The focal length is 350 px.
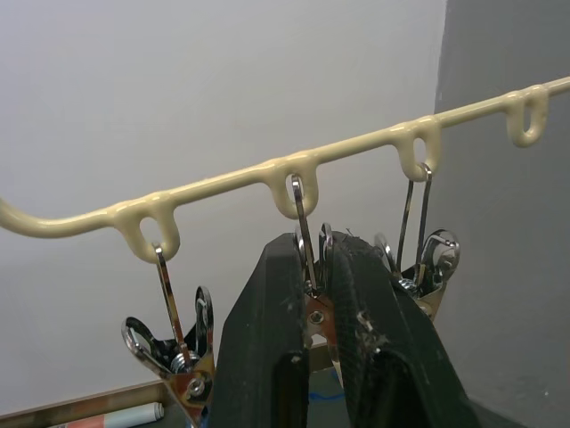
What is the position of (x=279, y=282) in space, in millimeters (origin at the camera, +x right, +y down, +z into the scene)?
(-1, 15, 74)

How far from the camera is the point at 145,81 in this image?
0.71 metres

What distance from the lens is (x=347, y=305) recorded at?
0.230 ft

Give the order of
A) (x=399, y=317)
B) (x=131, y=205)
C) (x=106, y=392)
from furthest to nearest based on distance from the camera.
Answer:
(x=106, y=392) → (x=131, y=205) → (x=399, y=317)

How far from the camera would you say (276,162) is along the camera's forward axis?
0.10 m

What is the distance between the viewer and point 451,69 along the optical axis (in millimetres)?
777

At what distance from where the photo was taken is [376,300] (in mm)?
67

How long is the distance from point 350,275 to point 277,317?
0.066 feet

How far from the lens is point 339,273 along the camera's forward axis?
8.0cm

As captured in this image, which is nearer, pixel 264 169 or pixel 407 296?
pixel 407 296

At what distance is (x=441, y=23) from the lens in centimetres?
79.6

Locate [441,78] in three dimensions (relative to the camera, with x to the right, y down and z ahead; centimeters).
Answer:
(36.5, -31.1, 80.5)

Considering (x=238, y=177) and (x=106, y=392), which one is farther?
(x=106, y=392)

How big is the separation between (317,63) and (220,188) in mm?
751

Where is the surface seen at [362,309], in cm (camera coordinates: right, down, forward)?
(1.4, 1.8, 6.5)

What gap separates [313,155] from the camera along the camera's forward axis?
105 mm

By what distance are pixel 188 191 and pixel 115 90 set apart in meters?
0.72

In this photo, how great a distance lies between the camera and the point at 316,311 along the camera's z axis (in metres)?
0.10

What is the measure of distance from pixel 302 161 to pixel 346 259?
36 millimetres

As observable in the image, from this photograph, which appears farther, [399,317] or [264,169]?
[264,169]

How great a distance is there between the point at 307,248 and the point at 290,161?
2.7 cm

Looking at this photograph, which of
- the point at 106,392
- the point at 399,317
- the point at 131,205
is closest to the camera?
the point at 399,317
